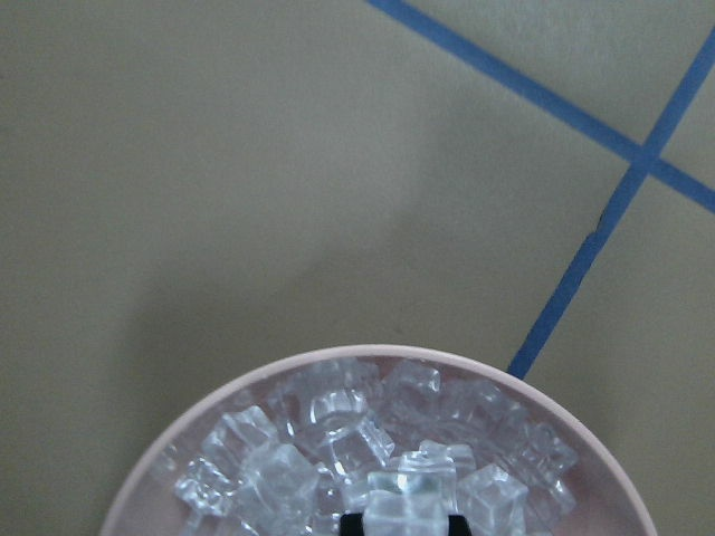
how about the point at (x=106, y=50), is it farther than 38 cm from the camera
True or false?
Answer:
False.
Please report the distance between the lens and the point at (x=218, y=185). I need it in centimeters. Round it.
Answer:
Close to 27 cm.
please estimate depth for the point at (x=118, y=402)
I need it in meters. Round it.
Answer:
Approximately 0.27 m.
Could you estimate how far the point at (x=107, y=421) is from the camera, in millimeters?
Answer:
I'd say 270 mm.
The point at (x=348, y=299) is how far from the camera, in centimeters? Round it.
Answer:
Roughly 27 cm.
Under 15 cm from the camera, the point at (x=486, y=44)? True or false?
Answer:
False.
